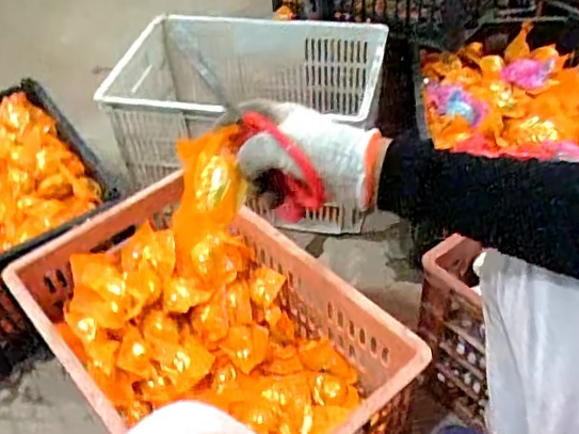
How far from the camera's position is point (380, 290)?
3.392 feet

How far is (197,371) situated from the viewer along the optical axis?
75.9 cm

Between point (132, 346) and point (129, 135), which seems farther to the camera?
point (129, 135)

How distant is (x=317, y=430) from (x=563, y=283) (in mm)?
390

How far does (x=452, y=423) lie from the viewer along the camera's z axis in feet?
2.657

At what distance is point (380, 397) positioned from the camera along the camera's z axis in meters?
0.600

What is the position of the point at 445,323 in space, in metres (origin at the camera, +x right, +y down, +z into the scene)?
(0.201, 0.138, 0.767)

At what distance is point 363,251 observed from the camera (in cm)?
104.6

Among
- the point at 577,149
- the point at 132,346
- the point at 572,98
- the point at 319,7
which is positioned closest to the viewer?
the point at 132,346

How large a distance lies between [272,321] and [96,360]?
23.5 centimetres

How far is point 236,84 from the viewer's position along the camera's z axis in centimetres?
129.3

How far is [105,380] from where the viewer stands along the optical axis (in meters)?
0.694

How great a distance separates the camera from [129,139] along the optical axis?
42.49 inches

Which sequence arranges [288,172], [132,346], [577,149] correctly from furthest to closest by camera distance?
[577,149] → [132,346] → [288,172]

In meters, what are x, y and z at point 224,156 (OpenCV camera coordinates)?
(-0.054, -0.050, 0.493)

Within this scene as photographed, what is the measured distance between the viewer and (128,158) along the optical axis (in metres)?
1.118

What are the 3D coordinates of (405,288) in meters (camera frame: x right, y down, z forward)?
(0.202, 0.125, 1.035)

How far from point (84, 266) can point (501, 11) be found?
0.876 m

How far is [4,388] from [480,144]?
2.770 feet

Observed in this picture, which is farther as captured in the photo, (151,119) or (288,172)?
(151,119)

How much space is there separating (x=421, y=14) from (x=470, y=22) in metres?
0.094

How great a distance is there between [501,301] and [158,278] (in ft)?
1.488

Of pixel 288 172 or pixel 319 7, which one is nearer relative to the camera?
pixel 288 172
